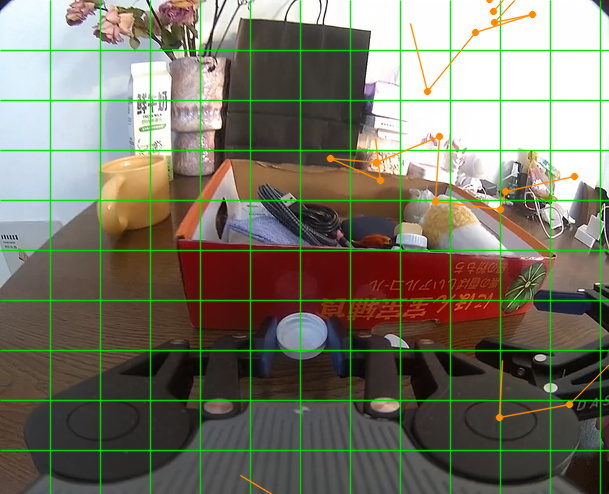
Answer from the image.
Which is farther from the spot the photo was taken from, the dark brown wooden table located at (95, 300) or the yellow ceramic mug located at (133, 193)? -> The yellow ceramic mug.
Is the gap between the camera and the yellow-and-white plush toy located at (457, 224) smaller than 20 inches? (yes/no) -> Yes.
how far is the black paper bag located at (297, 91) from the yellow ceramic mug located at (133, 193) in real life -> 13.8 inches.
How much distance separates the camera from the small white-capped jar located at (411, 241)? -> 9.6 inches.
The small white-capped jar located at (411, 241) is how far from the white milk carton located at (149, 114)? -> 18.1 inches.
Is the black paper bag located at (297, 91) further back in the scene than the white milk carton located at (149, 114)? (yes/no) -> Yes.
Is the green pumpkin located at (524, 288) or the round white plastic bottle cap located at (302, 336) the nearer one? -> The round white plastic bottle cap.
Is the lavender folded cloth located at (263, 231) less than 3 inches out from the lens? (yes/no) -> No.
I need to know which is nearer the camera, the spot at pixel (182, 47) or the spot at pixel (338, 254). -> The spot at pixel (338, 254).
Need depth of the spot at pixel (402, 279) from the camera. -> 6.9 inches.
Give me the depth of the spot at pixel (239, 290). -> 6.6 inches.
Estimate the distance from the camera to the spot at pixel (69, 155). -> 21.5 inches.
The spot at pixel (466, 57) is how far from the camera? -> 20.4 inches.
